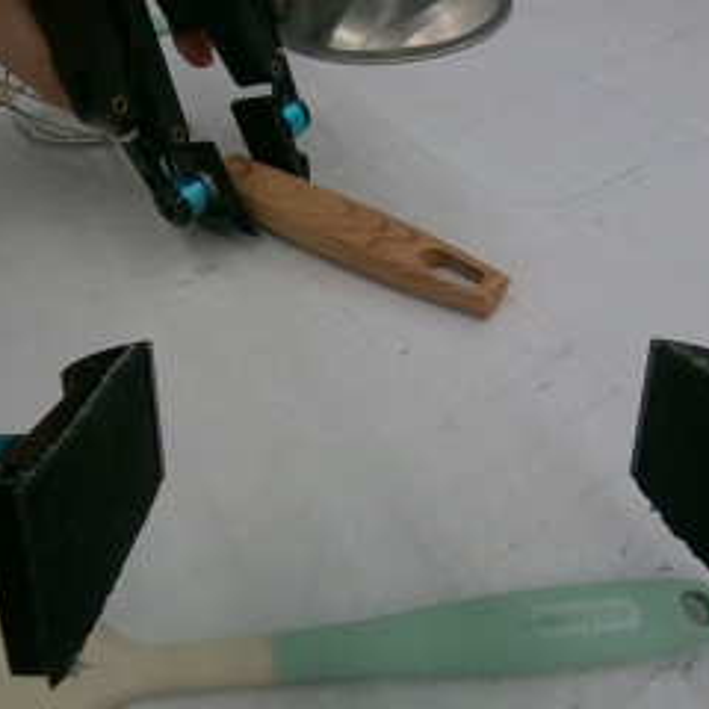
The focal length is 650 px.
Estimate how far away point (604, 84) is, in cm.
30.9
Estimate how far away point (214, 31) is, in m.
0.24
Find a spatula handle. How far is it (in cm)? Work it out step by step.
Location: (296, 211)
Opposite edges: (234, 181), (501, 300)
Apparent span = sqrt((501 - 234)**2 + (300 - 181)**2) = 292 px
True span ~ 10.7 cm
Depth = focal length * true span / apparent span = 650 * 10.7 / 292 = 23.8 cm
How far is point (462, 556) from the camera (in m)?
0.16
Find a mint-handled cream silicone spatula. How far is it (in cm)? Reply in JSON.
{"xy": [562, 627], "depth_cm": 14.1}
